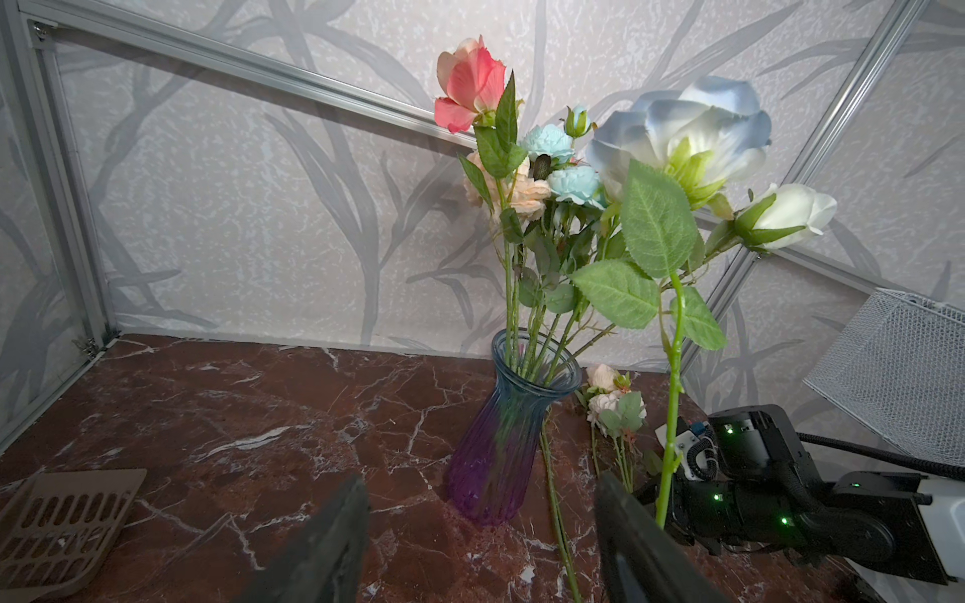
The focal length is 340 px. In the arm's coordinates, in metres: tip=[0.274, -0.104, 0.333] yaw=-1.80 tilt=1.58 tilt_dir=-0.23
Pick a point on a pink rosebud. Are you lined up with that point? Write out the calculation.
Pink rosebud: pixel (470, 76)
Where the gripper would land if lowered vertically: below the picture
Gap right in the picture ~ -0.040 m
Gap up in the picture ~ 0.289 m
Picture right, in the arm's axes = (cos(yaw), sin(yaw)) = (cos(-1.80), sin(-1.80)) = (-0.227, -0.974)
Picture up, in the arm's axes = (-sin(yaw), cos(yaw)) = (0.974, -0.227)
Move = gap right * picture right + gap up * picture up = -0.040 * (-0.227, -0.974) + 0.289 * (0.974, -0.227) = (0.291, -0.027) m
Goal = tip + move = (0.274, -0.104) + (0.291, -0.027) = (0.565, -0.131) m
Length of the move = sqrt(0.291**2 + (-0.027)**2) = 0.292 m
Lined up (within 0.02 m)? 0.292 >= 0.02, so no
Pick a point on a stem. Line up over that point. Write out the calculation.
Stem: pixel (675, 279)
Where the gripper would land if lowered vertically: below the picture
Gap right in the picture ~ 0.105 m
Gap up in the picture ~ 0.115 m
Picture right, in the arm's axes = (cos(yaw), sin(yaw)) = (cos(-1.80), sin(-1.80)) = (-0.227, -0.974)
Picture up, in the arm's axes = (-sin(yaw), cos(yaw)) = (0.974, -0.227)
Move = gap right * picture right + gap up * picture up = 0.105 * (-0.227, -0.974) + 0.115 * (0.974, -0.227) = (0.088, -0.128) m
Goal = tip + move = (0.274, -0.104) + (0.088, -0.128) = (0.362, -0.232) m
Length of the move = sqrt(0.088**2 + (-0.128)**2) = 0.155 m
Lined up to begin with (within 0.02 m)? 0.155 >= 0.02, so no
